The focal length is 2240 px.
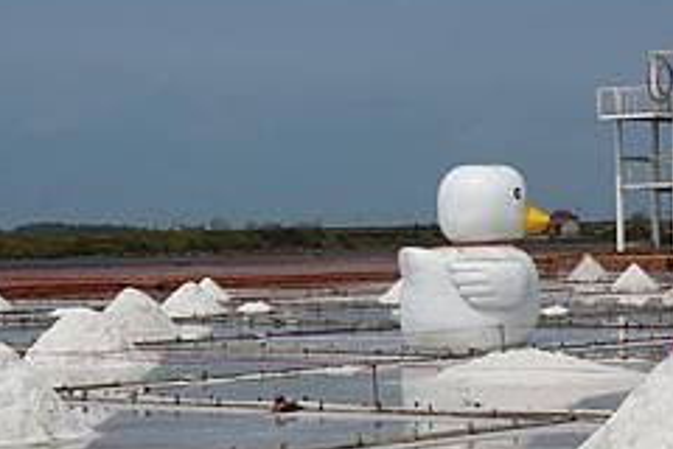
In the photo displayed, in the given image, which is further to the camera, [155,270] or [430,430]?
[155,270]

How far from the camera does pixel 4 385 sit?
777 inches

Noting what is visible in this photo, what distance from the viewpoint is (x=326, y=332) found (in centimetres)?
3660

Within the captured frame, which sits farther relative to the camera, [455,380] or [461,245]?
[461,245]

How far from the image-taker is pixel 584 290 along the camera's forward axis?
50899 mm

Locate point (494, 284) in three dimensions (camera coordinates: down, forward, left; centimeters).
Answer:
(81, 3024, -214)

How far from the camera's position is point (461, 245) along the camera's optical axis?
31.2 m

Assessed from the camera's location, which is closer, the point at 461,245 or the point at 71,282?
the point at 461,245

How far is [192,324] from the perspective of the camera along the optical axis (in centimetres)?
4113

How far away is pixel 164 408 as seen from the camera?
23144 mm

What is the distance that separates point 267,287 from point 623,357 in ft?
99.8

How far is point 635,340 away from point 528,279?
84.7 inches

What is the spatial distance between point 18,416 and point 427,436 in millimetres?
3586

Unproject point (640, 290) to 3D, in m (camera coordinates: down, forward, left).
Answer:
(1.43, 48.59, -6.64)

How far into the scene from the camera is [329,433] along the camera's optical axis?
19627 millimetres

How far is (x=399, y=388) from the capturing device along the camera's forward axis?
24.3 meters

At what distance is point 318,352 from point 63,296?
23202mm

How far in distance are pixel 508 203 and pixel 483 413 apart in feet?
34.2

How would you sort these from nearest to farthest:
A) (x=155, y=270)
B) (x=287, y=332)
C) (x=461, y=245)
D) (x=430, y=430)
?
1. (x=430, y=430)
2. (x=461, y=245)
3. (x=287, y=332)
4. (x=155, y=270)

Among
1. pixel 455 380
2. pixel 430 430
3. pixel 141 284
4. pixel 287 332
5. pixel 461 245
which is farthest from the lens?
pixel 141 284

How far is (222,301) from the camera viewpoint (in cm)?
4580

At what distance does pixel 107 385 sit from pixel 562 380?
535 cm

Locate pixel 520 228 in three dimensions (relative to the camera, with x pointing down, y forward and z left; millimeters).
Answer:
(56, 31114, -2558)
